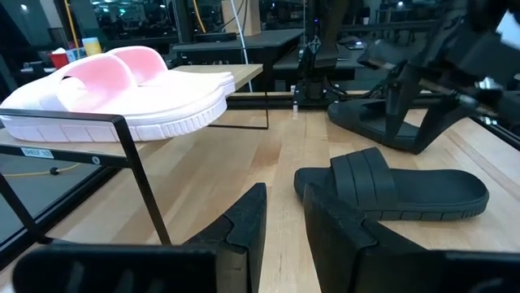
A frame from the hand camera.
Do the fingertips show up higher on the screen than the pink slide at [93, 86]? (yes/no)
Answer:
No.
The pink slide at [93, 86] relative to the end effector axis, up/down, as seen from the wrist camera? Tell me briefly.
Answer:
Jog 0.9 inches up.
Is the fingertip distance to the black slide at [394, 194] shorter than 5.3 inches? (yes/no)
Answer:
No
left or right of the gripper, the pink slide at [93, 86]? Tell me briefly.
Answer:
Confirmed: left.
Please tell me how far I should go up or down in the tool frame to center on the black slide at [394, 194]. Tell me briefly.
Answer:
Shift 4.0 inches down.
